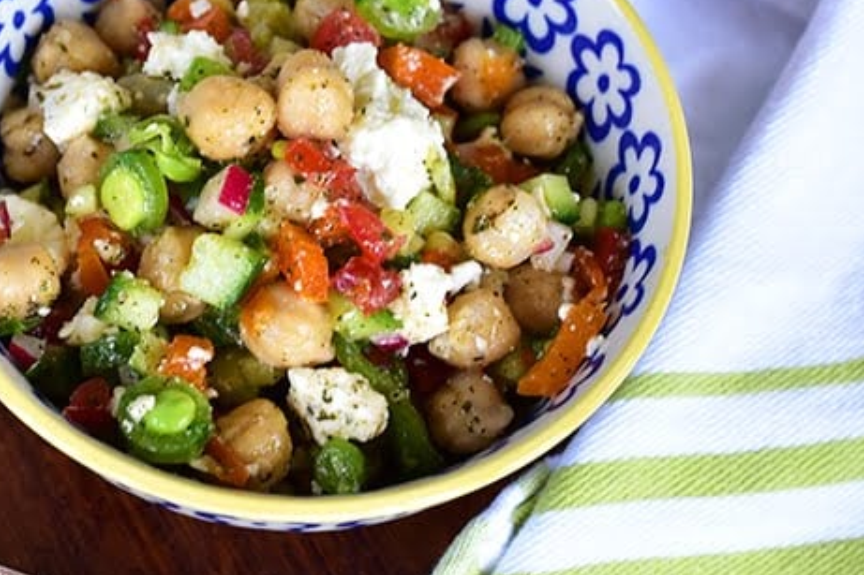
Input: Now find how far the white feta cheese crumble at x=387, y=132 is from the chickpea salad at x=293, y=229.
Output: 1.9 centimeters
Input: How far does the chickpea salad at x=293, y=229 lie from the point of view of this shot?
Output: 37.5 centimeters
Input: Distance of the chickpea at x=225, y=117 from the lens?
Output: 37.6 centimeters
Input: Where along the depth axis is the white feta cheese crumble at x=387, y=132, counting from the camera?
Output: 37.6 centimeters
Input: Please report the distance between the lens and the yellow rim of bowl at x=267, y=501.
Output: 35.0 centimeters
Input: what's the real distance the chickpea at x=225, y=117 to the yellow rim of bowl at x=267, y=501
Output: 5.8 centimeters
Input: At what distance from the camera does the spot at pixel x=162, y=452 appear?
Output: 35.9 centimeters
Input: Give me the range from the camera to the spot at pixel x=780, y=238.
Output: 39.5 centimeters
